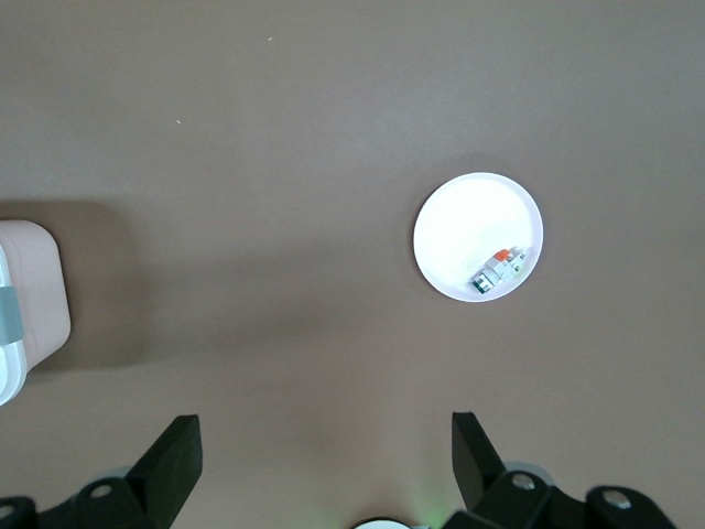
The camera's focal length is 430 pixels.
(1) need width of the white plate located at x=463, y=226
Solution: My estimate is 187 millimetres.
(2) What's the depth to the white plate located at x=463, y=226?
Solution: Around 613 millimetres.
